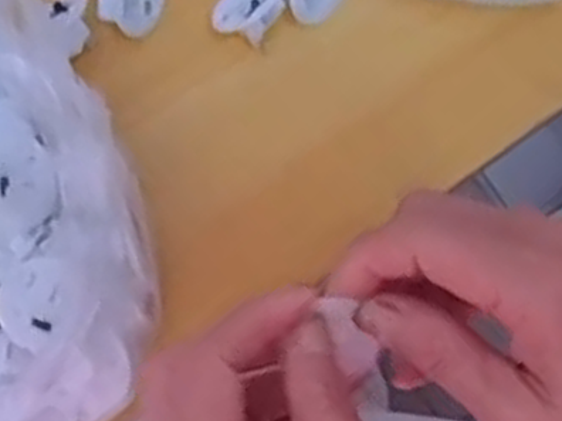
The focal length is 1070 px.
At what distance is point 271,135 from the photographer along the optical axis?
45.5cm

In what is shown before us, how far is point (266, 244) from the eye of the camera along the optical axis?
455 mm

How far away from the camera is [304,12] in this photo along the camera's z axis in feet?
1.426

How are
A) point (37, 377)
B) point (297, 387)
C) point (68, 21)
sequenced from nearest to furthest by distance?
point (297, 387), point (37, 377), point (68, 21)

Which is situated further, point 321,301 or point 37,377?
point 37,377

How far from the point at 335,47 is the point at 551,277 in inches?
7.73

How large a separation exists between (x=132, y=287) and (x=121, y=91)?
9.5 cm

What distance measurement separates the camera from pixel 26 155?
38.5 cm

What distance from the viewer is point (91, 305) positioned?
0.370 m

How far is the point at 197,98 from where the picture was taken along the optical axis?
44.7cm

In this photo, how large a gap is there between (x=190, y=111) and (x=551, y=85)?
0.157m

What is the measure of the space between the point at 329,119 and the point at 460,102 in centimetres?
5.8

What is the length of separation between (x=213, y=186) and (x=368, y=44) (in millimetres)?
90

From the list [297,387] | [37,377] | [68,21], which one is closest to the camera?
[297,387]

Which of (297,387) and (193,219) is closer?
(297,387)

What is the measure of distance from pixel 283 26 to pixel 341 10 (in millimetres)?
26

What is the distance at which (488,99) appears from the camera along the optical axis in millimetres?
464

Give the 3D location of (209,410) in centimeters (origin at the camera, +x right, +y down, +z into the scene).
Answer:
(-1.9, 5.3, 28.7)

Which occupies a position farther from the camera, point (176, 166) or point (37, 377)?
point (176, 166)

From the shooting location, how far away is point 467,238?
297 millimetres

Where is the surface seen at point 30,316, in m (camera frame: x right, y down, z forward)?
(-0.084, 0.036, 0.360)

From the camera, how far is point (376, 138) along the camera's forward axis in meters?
0.463

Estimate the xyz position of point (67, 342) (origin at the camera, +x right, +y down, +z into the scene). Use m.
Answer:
(-0.072, 0.044, 0.362)
